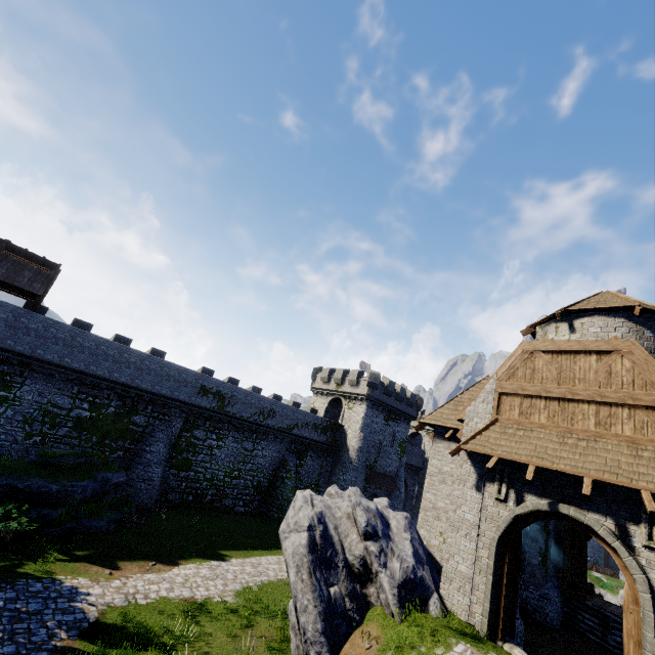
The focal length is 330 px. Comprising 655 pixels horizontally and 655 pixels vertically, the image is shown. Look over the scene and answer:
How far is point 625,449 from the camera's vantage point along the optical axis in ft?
29.1

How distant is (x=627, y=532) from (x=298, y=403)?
3371 cm

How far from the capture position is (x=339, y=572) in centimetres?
1054

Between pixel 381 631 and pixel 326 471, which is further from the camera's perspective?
pixel 326 471

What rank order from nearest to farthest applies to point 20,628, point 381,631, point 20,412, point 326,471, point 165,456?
point 381,631 → point 20,628 → point 20,412 → point 165,456 → point 326,471

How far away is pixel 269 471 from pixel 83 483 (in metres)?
17.2

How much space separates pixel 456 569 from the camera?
10453mm

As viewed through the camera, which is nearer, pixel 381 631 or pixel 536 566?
pixel 381 631

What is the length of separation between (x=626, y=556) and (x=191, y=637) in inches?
551

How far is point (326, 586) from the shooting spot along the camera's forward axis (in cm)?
1021

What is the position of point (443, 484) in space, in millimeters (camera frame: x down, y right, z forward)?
(7057, 5218, 14711)

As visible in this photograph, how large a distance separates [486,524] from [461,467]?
5.94ft

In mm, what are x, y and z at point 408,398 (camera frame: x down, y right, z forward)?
(9244, 10574, 42562)

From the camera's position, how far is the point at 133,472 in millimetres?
23578

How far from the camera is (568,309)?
14234 millimetres

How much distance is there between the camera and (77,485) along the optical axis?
17.7 m

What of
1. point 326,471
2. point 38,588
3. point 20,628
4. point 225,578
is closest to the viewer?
point 20,628

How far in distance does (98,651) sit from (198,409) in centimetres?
1810

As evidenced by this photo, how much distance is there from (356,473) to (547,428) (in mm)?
28306

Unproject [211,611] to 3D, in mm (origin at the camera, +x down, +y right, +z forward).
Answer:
(11395, -4661, 13141)

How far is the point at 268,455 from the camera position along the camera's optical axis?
1275 inches

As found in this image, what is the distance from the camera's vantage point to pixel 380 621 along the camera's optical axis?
382 inches

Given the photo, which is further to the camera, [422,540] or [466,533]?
[422,540]
